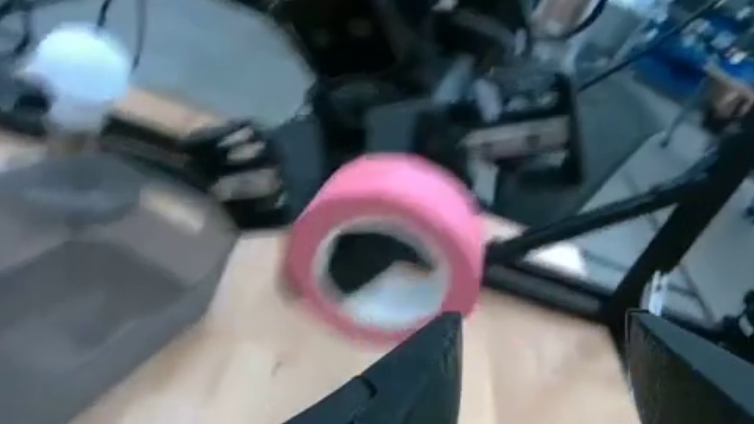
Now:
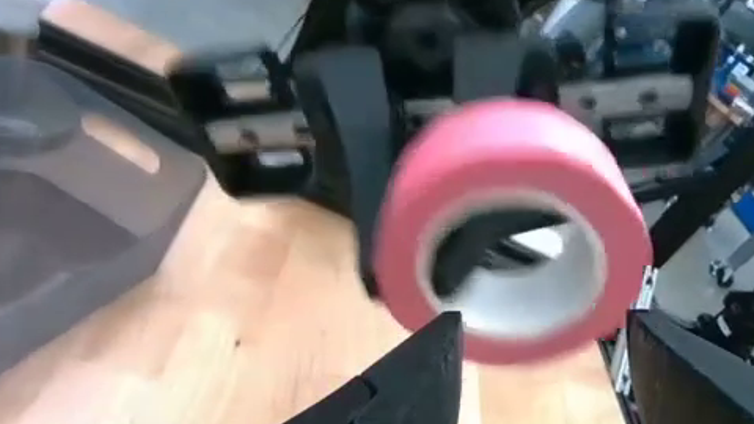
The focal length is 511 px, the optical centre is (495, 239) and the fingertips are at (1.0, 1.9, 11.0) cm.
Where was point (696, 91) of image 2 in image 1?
[573, 128]
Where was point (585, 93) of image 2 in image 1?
[486, 137]
